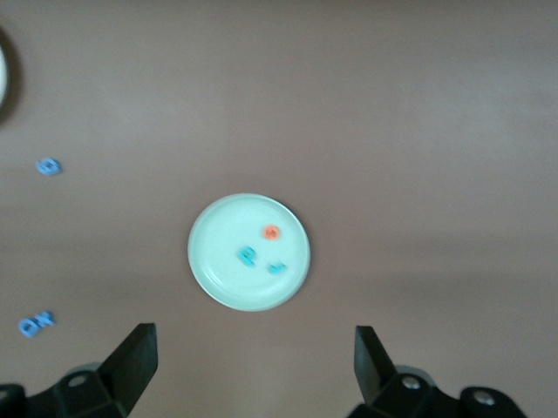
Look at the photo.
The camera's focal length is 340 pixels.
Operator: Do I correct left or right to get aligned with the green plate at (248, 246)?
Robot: left
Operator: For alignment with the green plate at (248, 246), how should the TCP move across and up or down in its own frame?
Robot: left 40 millimeters and down 49 millimeters
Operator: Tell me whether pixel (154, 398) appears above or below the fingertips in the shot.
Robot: below
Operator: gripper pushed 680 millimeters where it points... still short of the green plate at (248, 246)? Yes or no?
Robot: no
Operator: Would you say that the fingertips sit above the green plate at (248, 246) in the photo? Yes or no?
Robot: no
